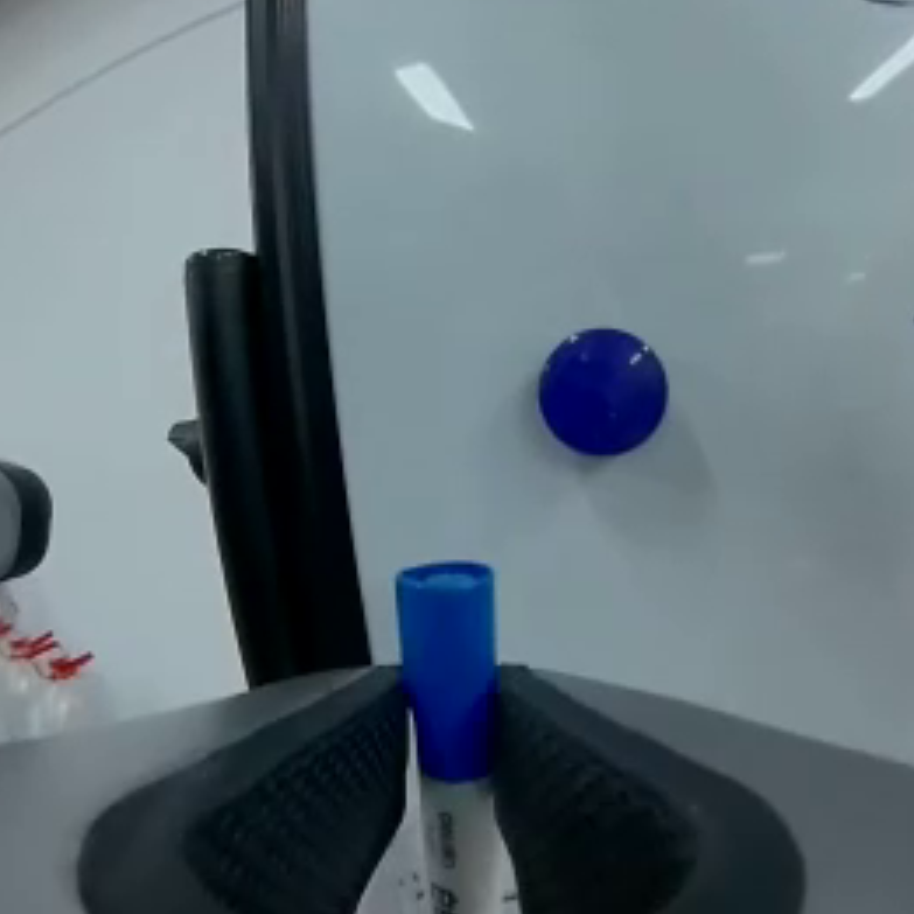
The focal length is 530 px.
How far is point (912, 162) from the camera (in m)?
0.100
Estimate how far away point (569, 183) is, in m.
0.122
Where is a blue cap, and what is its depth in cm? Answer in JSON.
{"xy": [446, 649], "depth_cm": 9.8}
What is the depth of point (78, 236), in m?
1.313
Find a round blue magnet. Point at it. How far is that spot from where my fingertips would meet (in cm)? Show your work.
Where the fingertips would meet: pixel (418, 656), depth ≈ 10.7 cm
Round blue magnet: pixel (604, 397), depth ≈ 11.7 cm
Ahead = object depth - fingertip depth = 11.7 - 10.7 = 1.0 cm
Right of the fingertips ≈ 4.1 cm
Down from the fingertips ≈ -5.5 cm
Straight-line distance = sqrt(ahead^2 + right^2 + down^2) = sqrt(1.0^2 + 4.1^2 + (-5.5)^2) = 6.9 cm
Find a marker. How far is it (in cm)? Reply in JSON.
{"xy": [446, 866], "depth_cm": 9.3}
